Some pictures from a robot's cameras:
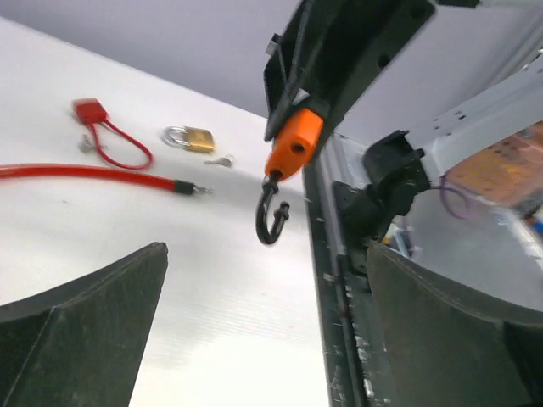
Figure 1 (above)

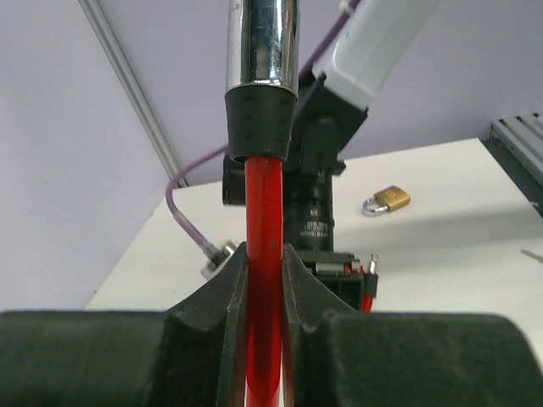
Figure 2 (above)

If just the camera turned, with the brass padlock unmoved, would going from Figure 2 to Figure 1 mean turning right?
yes
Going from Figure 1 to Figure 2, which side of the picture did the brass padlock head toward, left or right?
right
